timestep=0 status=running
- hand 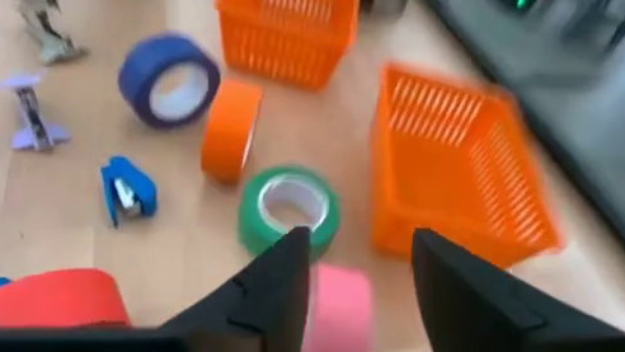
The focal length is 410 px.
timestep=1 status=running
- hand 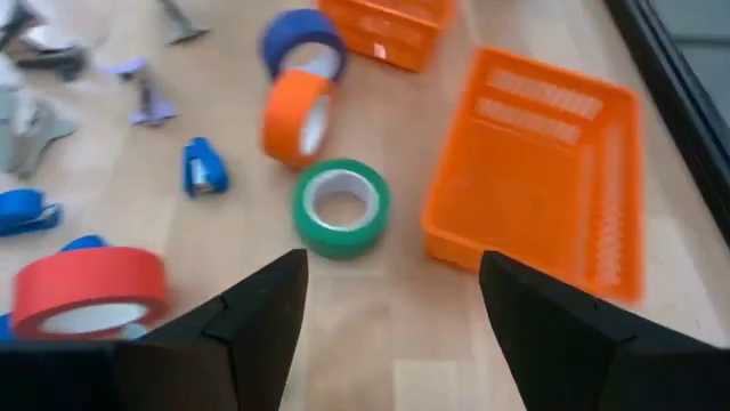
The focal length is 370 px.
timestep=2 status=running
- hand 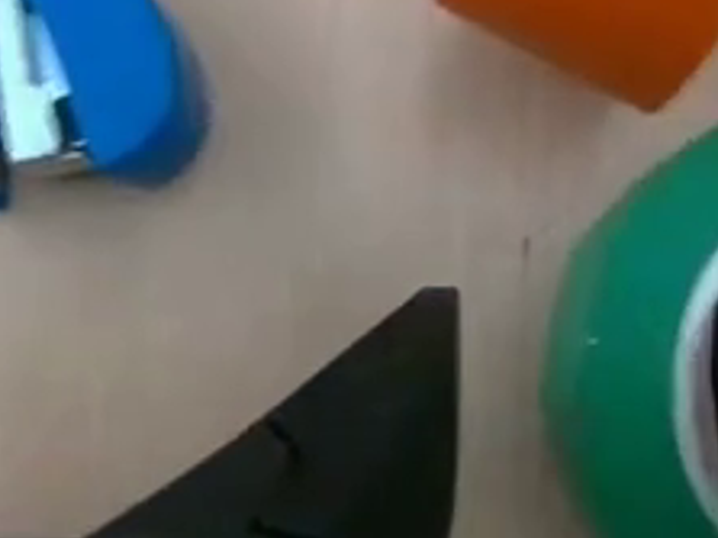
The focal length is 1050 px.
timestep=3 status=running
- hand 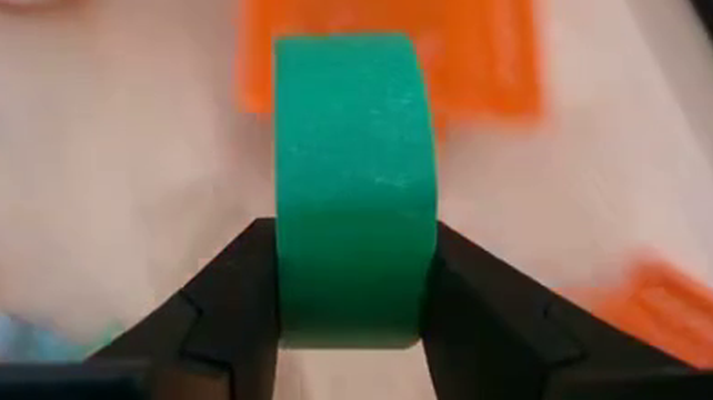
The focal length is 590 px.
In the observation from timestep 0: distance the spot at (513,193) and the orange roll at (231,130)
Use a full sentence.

The segment joining the spot at (513,193) and the orange roll at (231,130) has a length of 19.9 cm.

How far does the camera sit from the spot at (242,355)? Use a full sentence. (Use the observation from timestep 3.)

The range from the camera to the spot at (242,355) is 6.8 cm.

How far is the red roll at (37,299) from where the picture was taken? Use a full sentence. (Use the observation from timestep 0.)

The distance from the camera to the red roll at (37,299) is 14.7 cm.

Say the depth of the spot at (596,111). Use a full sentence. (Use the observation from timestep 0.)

The photo places the spot at (596,111) at a depth of 228.1 cm.

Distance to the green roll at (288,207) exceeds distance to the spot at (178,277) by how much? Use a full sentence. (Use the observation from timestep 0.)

Relative to the spot at (178,277), the green roll at (288,207) is further back by 4.8 cm.

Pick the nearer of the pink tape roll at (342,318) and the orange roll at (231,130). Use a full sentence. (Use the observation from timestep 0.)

Of the orange roll at (231,130) and the pink tape roll at (342,318), the one nearer the lens is the pink tape roll.

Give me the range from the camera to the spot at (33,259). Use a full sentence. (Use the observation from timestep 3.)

The photo places the spot at (33,259) at a depth of 24.0 cm.

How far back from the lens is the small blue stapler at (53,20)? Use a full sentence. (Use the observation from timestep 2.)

Along the camera's viewing axis, the small blue stapler at (53,20) is 10.5 cm out.

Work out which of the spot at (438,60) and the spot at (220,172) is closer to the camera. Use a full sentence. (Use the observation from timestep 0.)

Looking at the spot at (438,60) and the spot at (220,172), the camera sits closer to the spot at (220,172).

